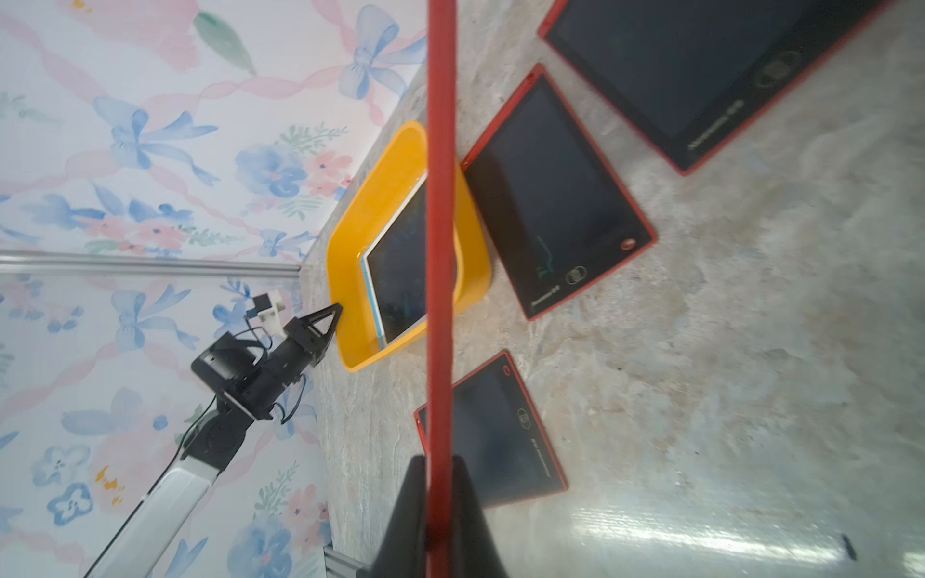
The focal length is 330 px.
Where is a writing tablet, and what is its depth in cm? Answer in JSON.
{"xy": [566, 223], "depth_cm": 33.3}
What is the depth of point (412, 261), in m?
0.533
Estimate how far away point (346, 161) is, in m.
0.720
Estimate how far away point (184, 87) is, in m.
0.508
